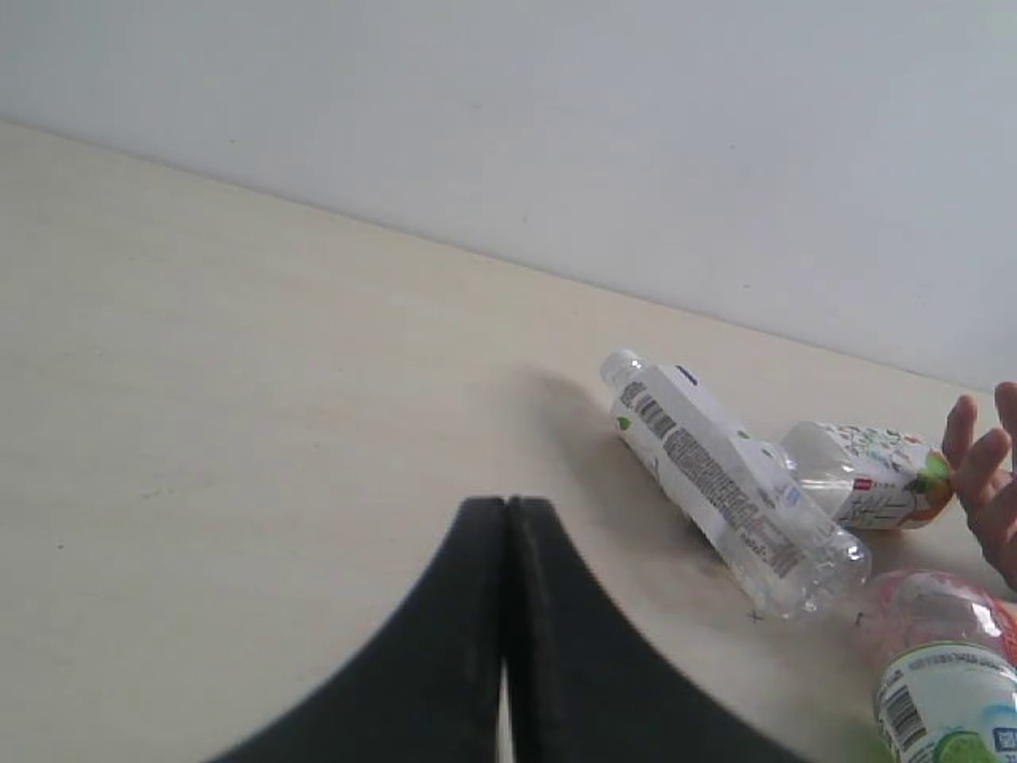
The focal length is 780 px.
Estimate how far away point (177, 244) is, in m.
0.53
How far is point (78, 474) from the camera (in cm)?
34.8
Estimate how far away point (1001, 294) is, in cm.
83.3
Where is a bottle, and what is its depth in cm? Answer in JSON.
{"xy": [788, 555], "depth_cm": 40.9}
